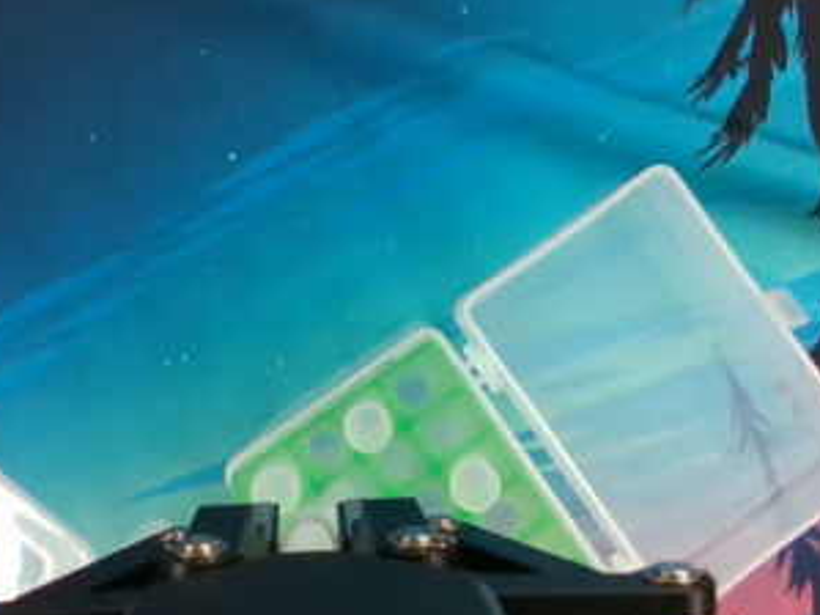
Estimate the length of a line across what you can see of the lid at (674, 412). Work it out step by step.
Physical size ≈ 16.0 cm
Edge pixels: (548, 240), (775, 550)
Size in pixels = sqrt((775 - 548)^2 + (550 - 240)^2) = 384 px
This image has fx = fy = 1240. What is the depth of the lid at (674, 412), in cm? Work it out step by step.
Depth = focal length * physical size / size in pixels = 1240 * 16.0 / 384 = 51.7 cm
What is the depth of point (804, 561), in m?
0.527
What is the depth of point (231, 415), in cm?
54.3
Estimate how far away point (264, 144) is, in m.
0.545
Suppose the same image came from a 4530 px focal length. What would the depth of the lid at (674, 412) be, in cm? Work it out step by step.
Depth = focal length * physical size / size in pixels = 4530 * 16.0 / 384 = 188.8 cm
